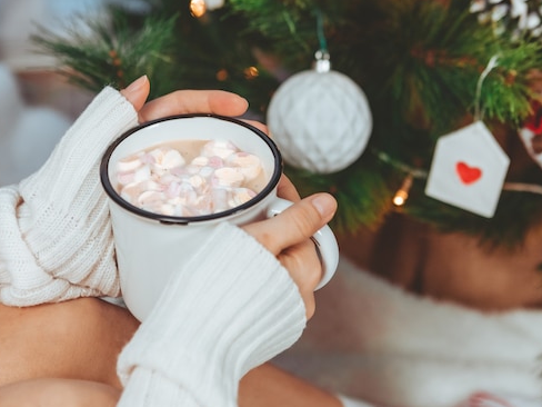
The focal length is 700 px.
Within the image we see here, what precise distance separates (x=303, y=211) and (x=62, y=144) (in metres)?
0.22

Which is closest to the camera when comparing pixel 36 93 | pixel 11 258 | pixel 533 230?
pixel 11 258

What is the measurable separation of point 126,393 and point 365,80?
0.58 metres

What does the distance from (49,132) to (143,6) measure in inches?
12.1

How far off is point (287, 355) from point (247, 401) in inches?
12.1

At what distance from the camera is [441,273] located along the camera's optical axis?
3.60 ft

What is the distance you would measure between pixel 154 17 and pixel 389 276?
523 millimetres

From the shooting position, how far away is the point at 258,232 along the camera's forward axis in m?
0.48

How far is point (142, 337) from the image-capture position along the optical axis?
18.4 inches

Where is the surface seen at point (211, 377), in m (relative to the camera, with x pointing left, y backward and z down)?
(0.04, -0.46, 0.11)

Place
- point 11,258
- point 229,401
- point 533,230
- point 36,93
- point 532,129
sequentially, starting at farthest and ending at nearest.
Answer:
point 36,93, point 533,230, point 532,129, point 11,258, point 229,401

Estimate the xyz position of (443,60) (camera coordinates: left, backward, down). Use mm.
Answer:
(-192, -777, -159)

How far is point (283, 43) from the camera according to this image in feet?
2.85

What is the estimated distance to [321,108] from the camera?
767mm

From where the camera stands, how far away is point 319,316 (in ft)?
3.49

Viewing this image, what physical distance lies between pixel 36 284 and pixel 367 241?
0.63m

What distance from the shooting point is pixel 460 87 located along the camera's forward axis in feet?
2.57

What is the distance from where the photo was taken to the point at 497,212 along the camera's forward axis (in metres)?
0.91

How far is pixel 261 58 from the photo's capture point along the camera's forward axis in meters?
1.42

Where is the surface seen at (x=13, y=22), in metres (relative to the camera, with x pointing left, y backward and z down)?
(0.62, -1.71, -0.43)

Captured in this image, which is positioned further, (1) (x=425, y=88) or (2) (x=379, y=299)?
(2) (x=379, y=299)

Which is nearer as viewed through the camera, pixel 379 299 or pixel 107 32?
pixel 107 32

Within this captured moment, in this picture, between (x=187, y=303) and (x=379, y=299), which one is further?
(x=379, y=299)
